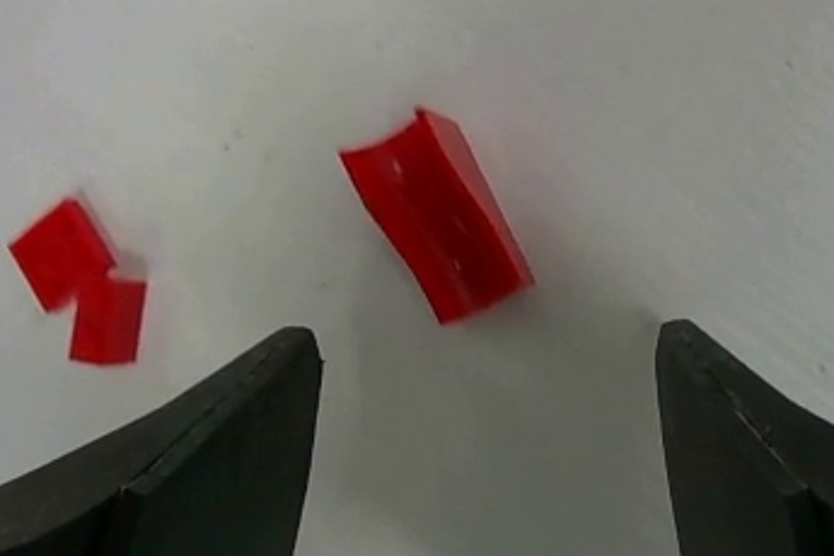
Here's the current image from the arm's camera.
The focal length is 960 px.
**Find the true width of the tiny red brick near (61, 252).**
0.7 inches.

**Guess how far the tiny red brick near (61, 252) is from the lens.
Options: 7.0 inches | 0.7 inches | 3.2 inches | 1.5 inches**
7.0 inches

